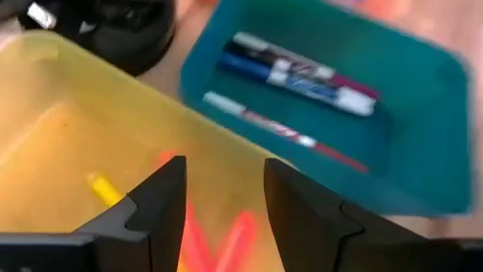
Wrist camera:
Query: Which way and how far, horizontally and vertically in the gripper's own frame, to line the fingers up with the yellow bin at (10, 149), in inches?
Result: left by 5.6, down by 1.4
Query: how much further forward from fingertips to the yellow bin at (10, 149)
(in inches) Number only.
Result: 3.7
